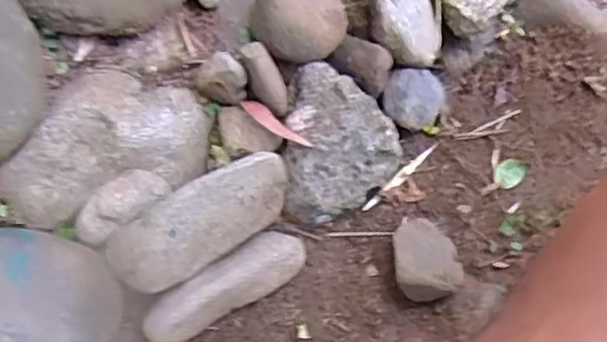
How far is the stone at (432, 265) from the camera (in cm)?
57.8
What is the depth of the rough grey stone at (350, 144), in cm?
59.3
